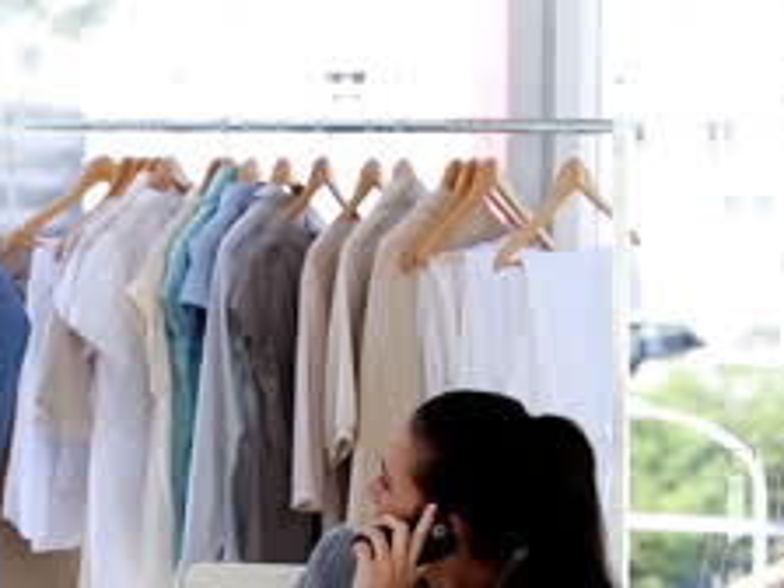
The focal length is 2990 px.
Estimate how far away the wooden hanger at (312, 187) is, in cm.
471.9
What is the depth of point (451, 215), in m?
4.594
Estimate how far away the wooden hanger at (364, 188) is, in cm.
472.3
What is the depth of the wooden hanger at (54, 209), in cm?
493.4
